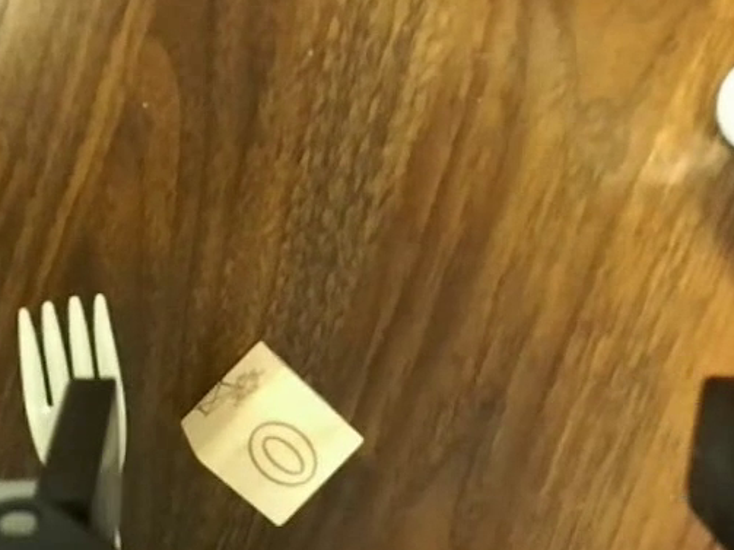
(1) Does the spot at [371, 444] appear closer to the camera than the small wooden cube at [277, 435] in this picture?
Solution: no
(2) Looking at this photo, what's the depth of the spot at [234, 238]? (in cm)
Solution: About 26.9 centimeters from the camera.
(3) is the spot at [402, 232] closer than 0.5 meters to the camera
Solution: yes
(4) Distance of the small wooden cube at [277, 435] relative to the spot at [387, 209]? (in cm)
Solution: Roughly 6.6 centimeters.
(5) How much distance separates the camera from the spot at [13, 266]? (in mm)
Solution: 253 millimeters.
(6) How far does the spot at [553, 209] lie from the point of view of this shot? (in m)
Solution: About 0.297 meters.
